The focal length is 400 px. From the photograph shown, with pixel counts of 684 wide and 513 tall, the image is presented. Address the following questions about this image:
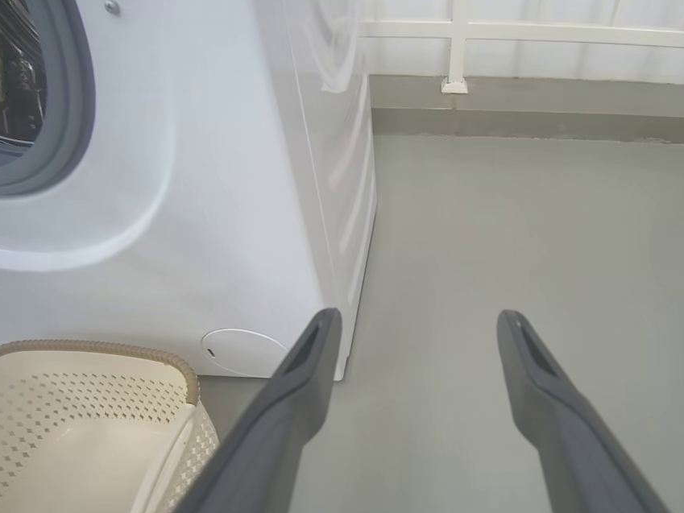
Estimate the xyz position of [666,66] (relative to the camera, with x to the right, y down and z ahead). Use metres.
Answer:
(0.838, -0.500, 0.891)

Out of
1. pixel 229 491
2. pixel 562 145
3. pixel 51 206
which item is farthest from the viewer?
pixel 562 145

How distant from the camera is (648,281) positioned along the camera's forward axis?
0.54 meters

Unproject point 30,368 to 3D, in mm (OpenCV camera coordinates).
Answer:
(-337, 122, 471)

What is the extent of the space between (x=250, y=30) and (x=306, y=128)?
0.09 meters

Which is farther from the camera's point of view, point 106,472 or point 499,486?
point 106,472

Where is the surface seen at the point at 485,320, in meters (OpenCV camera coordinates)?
(0.200, 0.092, 0.533)

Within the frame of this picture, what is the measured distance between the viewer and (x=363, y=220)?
60.0cm

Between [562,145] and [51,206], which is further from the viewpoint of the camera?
[562,145]

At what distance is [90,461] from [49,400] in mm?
86

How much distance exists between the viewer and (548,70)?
0.96 meters

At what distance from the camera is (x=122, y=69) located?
0.28 meters

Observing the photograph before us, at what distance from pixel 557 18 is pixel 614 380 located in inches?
33.23

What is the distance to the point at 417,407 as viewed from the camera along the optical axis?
462 millimetres

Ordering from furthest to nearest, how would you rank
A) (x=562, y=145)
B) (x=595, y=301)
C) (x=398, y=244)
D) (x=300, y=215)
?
(x=562, y=145)
(x=398, y=244)
(x=595, y=301)
(x=300, y=215)

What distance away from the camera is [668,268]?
550 millimetres

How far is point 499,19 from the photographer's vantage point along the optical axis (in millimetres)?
880

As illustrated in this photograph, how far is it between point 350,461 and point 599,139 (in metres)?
0.87

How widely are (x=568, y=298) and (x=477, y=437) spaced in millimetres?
259

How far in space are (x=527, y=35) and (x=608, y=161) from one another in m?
0.34

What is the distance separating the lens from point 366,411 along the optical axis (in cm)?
47.0

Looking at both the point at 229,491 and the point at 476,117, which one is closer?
the point at 229,491

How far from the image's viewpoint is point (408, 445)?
43.2 cm
